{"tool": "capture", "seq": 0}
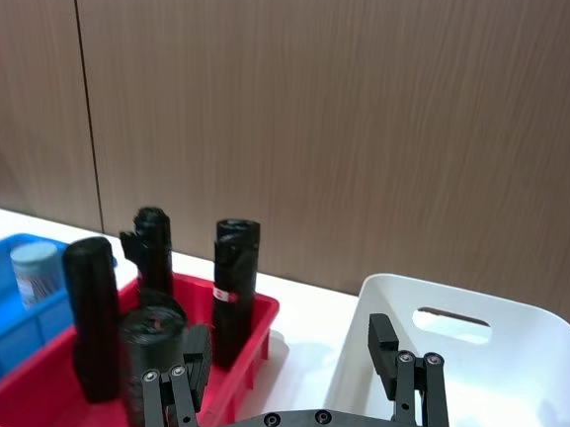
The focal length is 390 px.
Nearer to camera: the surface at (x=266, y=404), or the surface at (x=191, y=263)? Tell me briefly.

The surface at (x=266, y=404), it seems.

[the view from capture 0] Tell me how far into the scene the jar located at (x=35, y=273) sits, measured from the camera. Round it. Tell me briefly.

About 18 inches.

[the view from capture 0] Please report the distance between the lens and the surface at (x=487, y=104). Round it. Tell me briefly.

It's roughly 18 inches from the lens.

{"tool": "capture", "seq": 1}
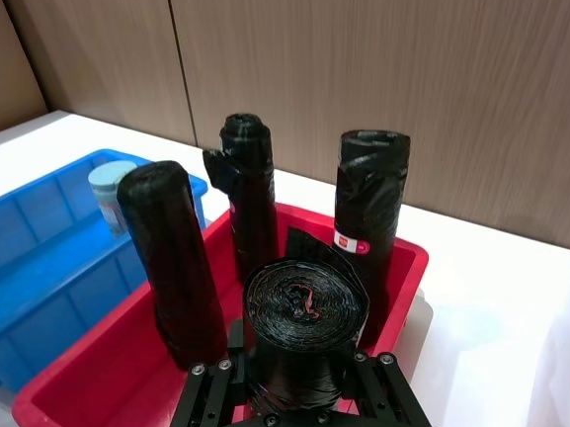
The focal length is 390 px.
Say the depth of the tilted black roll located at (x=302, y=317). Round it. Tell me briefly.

About 5 inches from the camera.

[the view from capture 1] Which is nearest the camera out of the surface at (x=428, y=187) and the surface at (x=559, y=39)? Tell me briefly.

The surface at (x=559, y=39) is in front.

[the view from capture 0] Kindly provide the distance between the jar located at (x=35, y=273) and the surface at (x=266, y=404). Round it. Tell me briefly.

My estimate is 12 inches.

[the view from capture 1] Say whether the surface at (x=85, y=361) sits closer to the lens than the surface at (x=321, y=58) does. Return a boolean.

True

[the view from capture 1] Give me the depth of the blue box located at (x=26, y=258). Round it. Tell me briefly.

That's 16 inches.

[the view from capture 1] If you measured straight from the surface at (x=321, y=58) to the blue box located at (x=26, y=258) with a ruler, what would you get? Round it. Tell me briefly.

About 15 inches apart.

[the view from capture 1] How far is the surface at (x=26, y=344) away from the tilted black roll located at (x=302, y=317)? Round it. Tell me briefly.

approx 10 inches

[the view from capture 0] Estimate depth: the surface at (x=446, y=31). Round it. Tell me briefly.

17 inches.

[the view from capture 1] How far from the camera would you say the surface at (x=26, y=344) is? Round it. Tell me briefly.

Looks like 11 inches.

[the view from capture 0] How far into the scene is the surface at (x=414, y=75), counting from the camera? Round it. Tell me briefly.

That's 18 inches.

